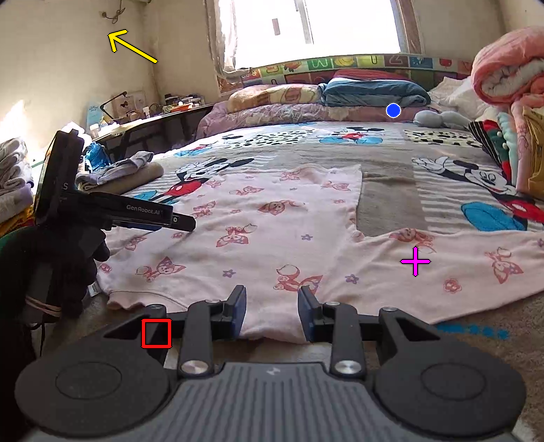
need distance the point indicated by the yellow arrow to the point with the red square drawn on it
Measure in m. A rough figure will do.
About 2.47 m.
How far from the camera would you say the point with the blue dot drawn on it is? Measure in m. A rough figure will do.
I'd estimate 0.75 m.
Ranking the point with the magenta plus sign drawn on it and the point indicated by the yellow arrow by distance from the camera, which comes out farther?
That's the point indicated by the yellow arrow.
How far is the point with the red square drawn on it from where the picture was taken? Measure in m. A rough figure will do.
It's roughly 0.07 m from the lens.
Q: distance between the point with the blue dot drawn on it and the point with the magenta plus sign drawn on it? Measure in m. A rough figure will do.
Best guess: 0.76 m.
